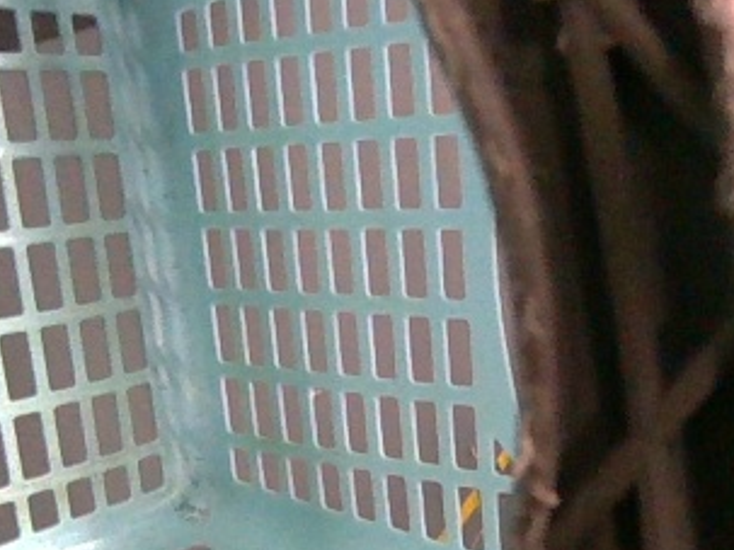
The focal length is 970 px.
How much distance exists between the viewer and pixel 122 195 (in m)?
0.360

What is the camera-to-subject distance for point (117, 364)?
0.363 metres

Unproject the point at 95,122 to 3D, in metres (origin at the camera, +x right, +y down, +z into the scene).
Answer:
(-0.090, -0.050, 0.352)

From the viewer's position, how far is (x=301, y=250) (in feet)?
1.073

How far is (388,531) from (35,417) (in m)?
0.134

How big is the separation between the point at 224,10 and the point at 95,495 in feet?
0.562

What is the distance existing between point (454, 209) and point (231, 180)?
9.3cm

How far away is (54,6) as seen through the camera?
339mm

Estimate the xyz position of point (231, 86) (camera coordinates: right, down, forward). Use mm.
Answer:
(-42, -60, 333)

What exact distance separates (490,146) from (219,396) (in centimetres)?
30.4

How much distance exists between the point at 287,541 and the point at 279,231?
11.1 cm

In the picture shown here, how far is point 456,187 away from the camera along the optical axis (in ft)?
0.931

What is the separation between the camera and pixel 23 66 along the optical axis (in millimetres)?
333

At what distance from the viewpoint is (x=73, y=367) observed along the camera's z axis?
13.51 inches

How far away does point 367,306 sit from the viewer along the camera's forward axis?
311 millimetres

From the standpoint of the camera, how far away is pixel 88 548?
35.7cm

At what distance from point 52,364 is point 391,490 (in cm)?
12.6

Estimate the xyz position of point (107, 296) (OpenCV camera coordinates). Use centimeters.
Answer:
(-8.9, 0.9, 35.9)
